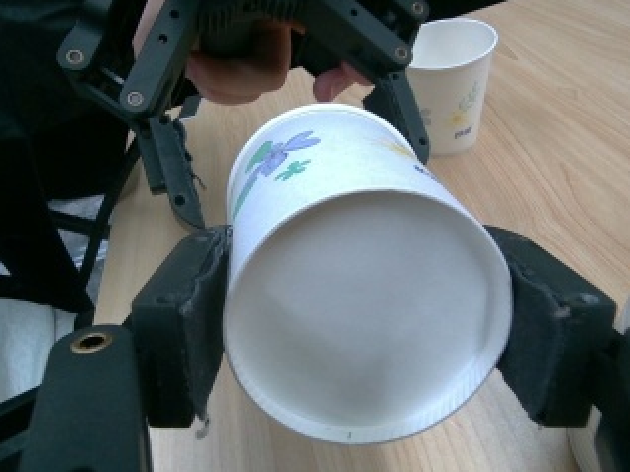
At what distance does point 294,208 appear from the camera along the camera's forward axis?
7.3cm

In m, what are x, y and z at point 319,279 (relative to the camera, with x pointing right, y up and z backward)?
(0.001, -0.008, -0.078)

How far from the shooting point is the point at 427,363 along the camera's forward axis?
8.3cm

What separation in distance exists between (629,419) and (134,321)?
7.6cm

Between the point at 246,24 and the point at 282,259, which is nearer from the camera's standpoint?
the point at 282,259

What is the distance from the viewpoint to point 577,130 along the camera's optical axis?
0.328 meters

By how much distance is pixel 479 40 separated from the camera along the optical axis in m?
0.309

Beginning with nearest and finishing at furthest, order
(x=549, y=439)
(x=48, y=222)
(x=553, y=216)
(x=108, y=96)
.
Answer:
(x=108, y=96) < (x=549, y=439) < (x=553, y=216) < (x=48, y=222)

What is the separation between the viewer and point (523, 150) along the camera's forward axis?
0.325 m

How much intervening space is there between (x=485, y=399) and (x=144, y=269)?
0.827ft

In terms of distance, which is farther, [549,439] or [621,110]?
[621,110]

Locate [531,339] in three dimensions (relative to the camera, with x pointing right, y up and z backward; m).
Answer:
(0.039, -0.019, -0.077)

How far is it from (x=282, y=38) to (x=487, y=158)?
19.1 cm

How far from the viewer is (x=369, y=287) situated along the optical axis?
3.10 inches

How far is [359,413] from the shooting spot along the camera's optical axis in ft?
0.279

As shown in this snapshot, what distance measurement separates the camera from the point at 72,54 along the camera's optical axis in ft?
0.450

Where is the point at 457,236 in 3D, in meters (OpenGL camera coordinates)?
(0.025, 0.000, -0.076)

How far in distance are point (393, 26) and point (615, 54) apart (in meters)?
0.327

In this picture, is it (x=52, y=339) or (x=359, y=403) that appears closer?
(x=359, y=403)

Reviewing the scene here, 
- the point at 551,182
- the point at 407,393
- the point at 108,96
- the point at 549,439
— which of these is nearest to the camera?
the point at 407,393

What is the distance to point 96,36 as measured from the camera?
0.454 feet

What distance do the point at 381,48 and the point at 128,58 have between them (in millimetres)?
95

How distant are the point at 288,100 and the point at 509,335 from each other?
1.351 feet
